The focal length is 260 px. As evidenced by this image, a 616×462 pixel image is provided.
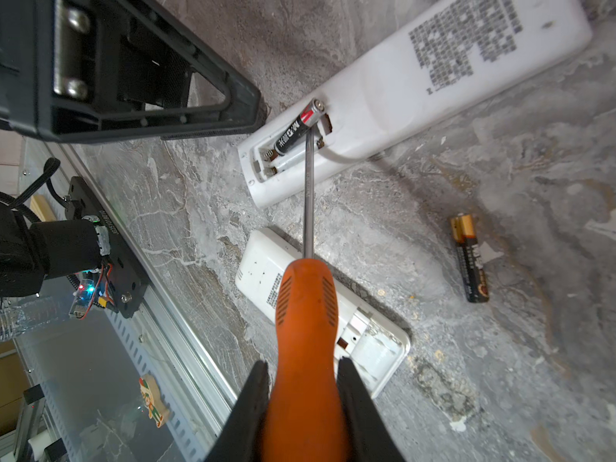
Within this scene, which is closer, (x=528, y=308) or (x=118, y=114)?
(x=118, y=114)

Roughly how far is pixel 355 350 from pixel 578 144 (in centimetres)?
14.6

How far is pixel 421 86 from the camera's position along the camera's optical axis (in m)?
0.128

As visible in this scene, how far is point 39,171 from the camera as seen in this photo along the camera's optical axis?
0.423m

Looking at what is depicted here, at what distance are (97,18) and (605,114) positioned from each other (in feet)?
0.677

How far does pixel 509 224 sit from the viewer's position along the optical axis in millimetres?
133

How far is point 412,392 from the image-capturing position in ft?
0.540

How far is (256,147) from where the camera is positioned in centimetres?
17.5

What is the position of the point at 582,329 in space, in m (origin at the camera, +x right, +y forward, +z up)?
(0.127, 0.125, -0.043)

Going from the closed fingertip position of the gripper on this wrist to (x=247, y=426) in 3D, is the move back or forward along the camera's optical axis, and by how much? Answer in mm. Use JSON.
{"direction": "back", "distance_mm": 36}

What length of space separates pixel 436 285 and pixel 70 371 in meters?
0.605

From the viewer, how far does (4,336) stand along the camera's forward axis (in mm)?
505

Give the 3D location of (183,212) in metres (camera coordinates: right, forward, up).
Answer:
(-0.125, 0.253, 0.017)

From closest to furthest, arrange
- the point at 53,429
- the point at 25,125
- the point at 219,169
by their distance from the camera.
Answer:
the point at 25,125 → the point at 219,169 → the point at 53,429

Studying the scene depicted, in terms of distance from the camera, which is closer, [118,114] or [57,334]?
[118,114]

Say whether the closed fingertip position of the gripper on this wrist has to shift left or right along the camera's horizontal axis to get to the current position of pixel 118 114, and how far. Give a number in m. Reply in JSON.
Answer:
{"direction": "left", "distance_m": 0.070}

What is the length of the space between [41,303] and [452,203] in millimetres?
704

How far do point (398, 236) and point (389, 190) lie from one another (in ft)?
0.088

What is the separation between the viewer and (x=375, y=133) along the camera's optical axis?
0.141 m

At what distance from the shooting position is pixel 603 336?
0.399ft

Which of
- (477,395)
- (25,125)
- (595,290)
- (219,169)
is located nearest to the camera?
(25,125)

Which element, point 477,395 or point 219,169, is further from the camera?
point 219,169

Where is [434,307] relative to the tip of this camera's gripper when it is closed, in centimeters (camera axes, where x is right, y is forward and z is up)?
(7.8, 5.8, 0.7)

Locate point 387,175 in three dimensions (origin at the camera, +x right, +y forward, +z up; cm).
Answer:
(4.8, 15.8, 3.2)

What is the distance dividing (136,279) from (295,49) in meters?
0.278

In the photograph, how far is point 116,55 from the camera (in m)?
0.102

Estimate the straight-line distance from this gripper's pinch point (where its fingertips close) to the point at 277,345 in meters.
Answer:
0.128
